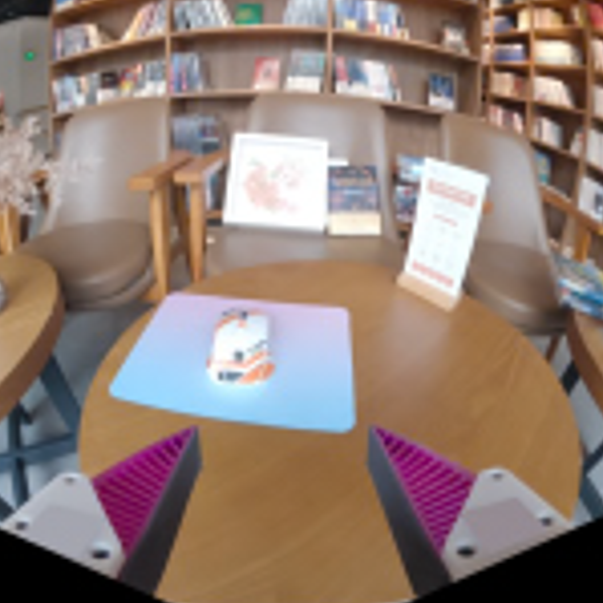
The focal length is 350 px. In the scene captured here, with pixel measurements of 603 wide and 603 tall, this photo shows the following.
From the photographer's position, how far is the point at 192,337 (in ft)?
1.40

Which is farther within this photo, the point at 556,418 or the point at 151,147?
the point at 151,147

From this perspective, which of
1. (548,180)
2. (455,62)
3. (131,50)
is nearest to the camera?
(131,50)

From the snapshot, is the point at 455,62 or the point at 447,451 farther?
the point at 455,62

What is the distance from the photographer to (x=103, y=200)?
3.304 ft

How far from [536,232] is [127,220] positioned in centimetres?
141.0

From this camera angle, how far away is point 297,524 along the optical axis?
0.25m

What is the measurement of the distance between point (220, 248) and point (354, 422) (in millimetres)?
618

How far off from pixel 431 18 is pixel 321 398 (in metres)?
2.29

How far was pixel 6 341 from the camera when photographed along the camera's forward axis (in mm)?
366

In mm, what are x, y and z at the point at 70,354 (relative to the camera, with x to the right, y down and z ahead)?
(-833, 194, 1077)

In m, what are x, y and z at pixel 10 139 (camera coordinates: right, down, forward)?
(-0.403, -0.226, 0.320)

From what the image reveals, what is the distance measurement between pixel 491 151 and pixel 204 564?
4.298 feet

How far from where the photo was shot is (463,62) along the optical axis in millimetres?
1618

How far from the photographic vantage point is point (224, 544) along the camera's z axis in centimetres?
22.5

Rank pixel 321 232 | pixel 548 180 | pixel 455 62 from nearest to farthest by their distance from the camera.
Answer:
pixel 321 232, pixel 455 62, pixel 548 180

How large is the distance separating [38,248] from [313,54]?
156.2 cm

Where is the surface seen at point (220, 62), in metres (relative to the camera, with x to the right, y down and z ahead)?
(-0.467, -1.422, 1.717)

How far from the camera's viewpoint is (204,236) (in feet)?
3.00

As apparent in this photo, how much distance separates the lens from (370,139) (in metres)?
1.01

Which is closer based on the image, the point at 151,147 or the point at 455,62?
the point at 151,147

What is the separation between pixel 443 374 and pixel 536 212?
40.53 inches

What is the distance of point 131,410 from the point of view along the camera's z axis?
324 mm
